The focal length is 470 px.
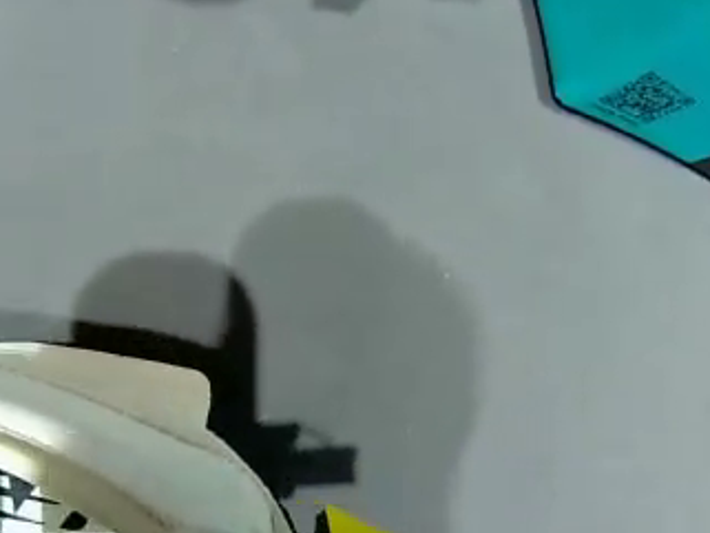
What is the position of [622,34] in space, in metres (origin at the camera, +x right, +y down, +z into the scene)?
(0.131, -0.116, 0.179)

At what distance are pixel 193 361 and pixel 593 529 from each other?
0.774 feet

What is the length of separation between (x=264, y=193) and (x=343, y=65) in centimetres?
7.4

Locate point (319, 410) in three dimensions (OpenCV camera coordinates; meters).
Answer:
(-0.013, 0.057, 0.180)

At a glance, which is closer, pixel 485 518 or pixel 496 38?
pixel 485 518

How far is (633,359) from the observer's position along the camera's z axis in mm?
232

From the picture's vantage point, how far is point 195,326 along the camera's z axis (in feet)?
0.560

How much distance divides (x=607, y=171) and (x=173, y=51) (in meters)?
0.233

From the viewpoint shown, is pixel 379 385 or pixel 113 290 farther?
pixel 379 385

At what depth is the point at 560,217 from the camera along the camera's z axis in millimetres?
226

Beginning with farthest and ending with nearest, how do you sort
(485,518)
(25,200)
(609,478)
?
(609,478) → (485,518) → (25,200)

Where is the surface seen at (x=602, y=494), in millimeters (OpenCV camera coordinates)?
(147, 120, 218)

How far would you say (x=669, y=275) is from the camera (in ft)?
0.818

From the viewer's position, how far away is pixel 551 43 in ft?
0.757

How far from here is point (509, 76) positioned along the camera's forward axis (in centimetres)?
23.0

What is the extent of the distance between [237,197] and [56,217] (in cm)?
7.5

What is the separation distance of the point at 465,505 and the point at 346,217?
0.140 meters

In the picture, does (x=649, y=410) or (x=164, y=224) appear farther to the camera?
(x=649, y=410)

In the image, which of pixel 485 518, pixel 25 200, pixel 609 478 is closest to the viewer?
pixel 25 200

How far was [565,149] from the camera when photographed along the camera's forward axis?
9.18 inches

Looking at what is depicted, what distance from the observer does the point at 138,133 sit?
6.85 inches

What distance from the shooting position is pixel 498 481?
0.199 metres

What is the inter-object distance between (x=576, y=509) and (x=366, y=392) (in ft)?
0.474
